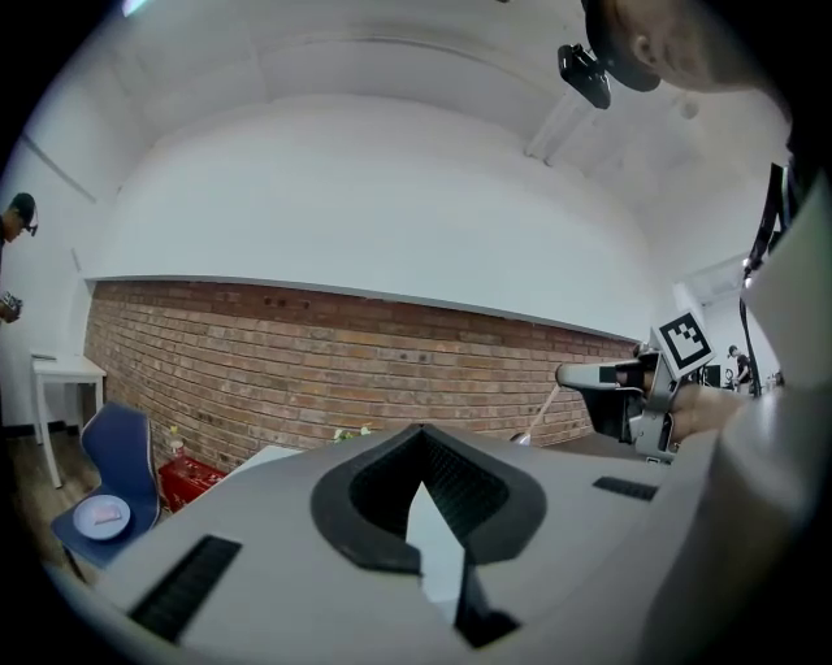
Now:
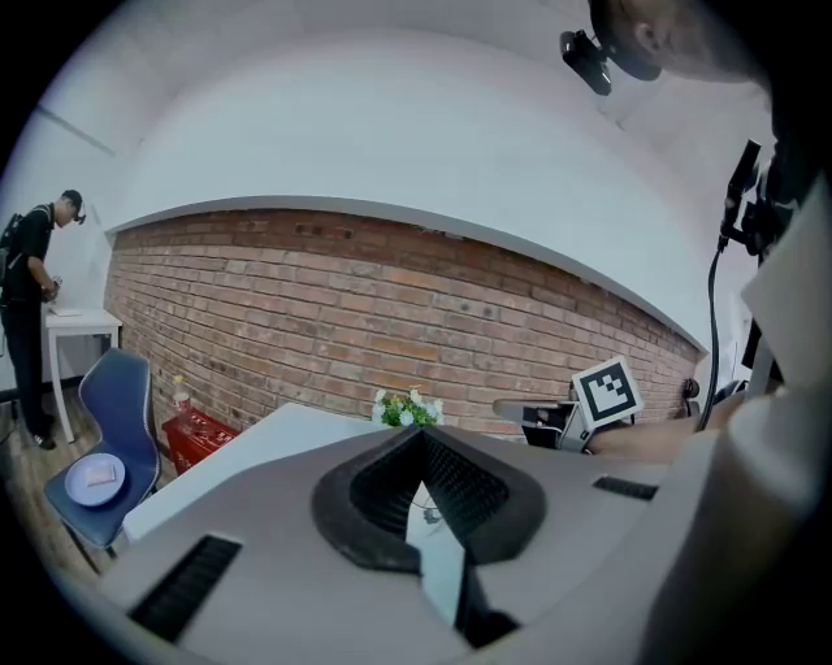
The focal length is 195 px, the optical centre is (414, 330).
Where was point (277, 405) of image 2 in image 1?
[259, 448]
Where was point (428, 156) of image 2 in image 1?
[362, 240]
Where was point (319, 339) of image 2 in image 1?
[289, 392]
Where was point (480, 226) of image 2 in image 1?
[404, 295]
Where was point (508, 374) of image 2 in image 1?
[447, 406]
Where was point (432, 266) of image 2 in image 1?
[374, 327]
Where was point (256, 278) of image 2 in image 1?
[234, 343]
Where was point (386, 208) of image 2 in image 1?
[332, 287]
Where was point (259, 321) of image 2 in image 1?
[239, 379]
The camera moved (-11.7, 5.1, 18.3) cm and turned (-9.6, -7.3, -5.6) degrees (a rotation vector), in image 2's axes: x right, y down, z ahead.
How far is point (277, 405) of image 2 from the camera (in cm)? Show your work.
Match in image 1: (259, 448)
Lens distortion: too large to triangulate
Depth by eye ≈ 62.0 cm
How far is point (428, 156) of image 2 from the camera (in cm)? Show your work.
Match in image 1: (362, 240)
Lens distortion: too large to triangulate
Depth by eye ≈ 48.7 cm
